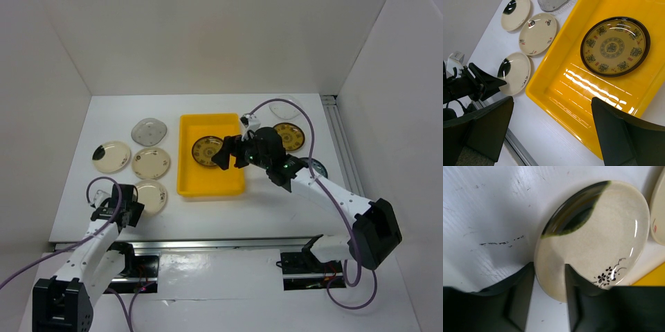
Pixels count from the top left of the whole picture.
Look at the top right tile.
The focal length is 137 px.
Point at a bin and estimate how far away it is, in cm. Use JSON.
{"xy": [557, 103], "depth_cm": 36.6}
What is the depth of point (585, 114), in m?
0.325
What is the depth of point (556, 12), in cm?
44.2
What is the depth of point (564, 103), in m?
0.358
